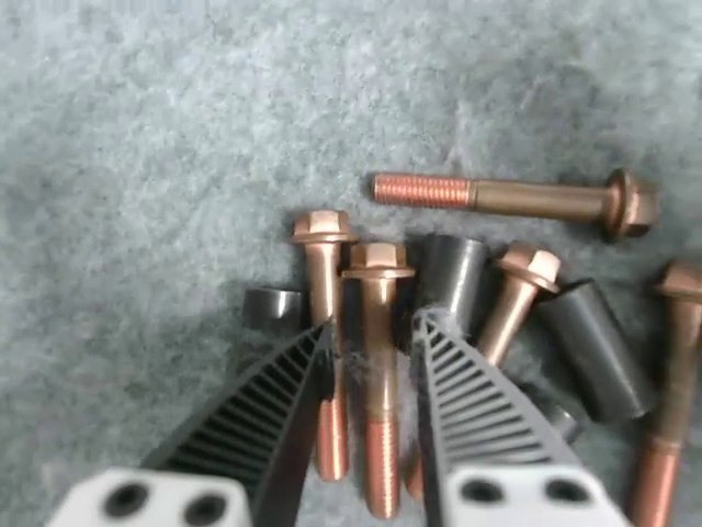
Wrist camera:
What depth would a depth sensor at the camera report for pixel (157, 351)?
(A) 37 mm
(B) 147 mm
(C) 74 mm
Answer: B
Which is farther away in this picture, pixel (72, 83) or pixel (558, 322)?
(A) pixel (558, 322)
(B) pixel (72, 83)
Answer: B
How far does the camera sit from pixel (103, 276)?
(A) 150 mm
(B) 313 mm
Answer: A
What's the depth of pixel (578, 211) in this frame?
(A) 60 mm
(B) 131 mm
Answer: B
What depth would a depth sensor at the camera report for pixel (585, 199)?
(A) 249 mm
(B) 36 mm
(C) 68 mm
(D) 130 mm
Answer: D
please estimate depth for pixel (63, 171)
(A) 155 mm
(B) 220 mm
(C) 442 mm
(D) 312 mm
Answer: A
